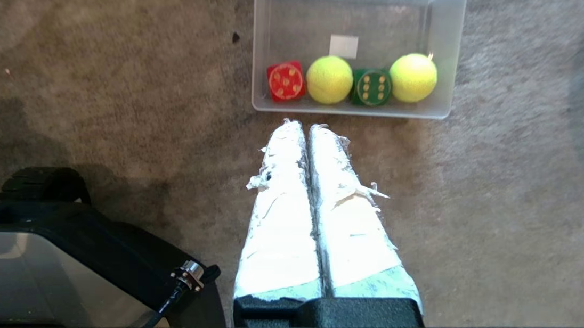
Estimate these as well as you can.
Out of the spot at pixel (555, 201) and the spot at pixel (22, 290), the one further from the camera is the spot at pixel (555, 201).
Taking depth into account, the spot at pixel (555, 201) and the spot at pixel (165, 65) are 66.9 centimetres apart.
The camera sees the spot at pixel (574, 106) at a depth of 55.5 centimetres.
